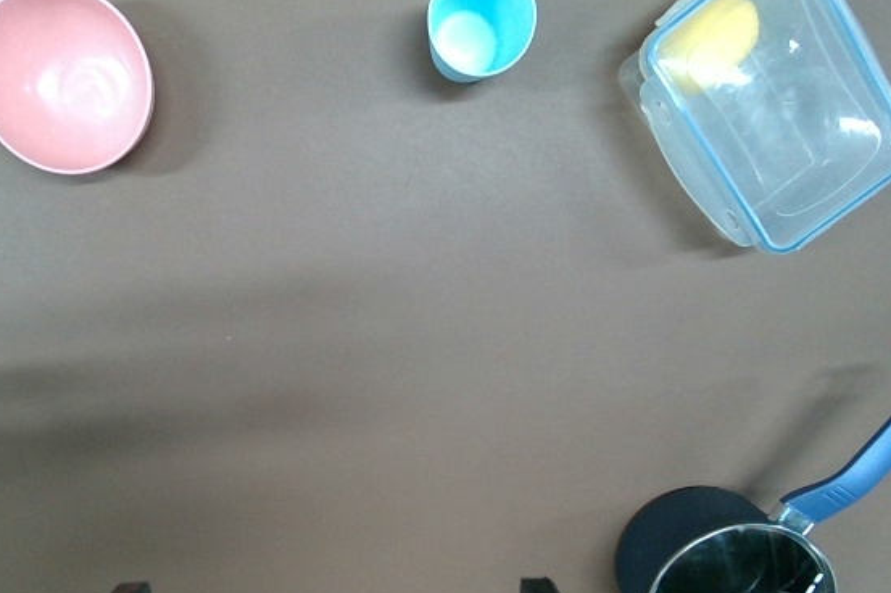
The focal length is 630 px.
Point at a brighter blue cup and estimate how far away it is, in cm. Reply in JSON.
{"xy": [482, 12], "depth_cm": 49.9}
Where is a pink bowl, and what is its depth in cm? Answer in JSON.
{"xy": [60, 71], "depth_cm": 49.8}
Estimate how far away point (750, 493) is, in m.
0.611
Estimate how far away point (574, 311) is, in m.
0.564
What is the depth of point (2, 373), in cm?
56.7
